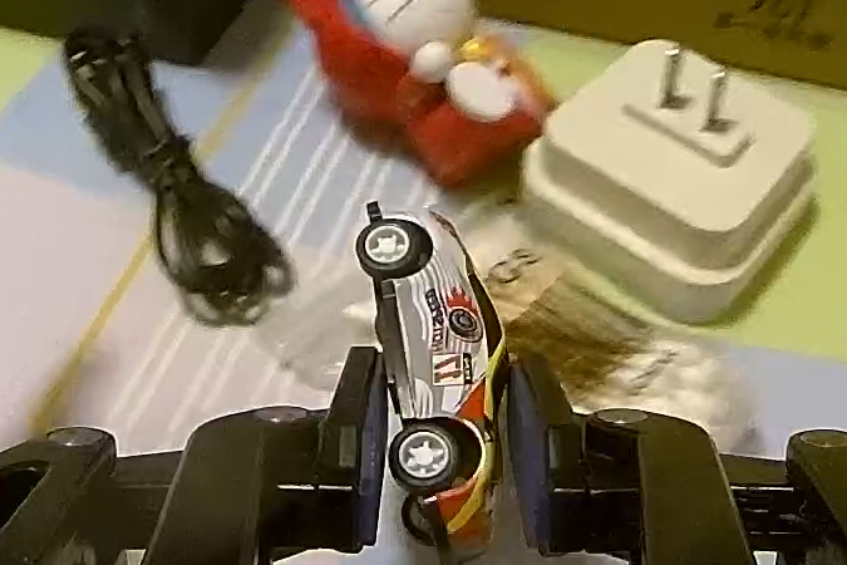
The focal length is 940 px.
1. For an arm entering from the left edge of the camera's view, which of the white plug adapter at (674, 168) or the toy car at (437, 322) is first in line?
the toy car
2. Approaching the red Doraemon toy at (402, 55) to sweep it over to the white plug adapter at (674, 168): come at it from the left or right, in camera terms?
left
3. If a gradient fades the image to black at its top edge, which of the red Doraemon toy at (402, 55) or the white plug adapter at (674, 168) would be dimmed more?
the red Doraemon toy
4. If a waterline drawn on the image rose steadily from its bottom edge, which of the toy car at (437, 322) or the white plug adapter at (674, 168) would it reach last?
the white plug adapter
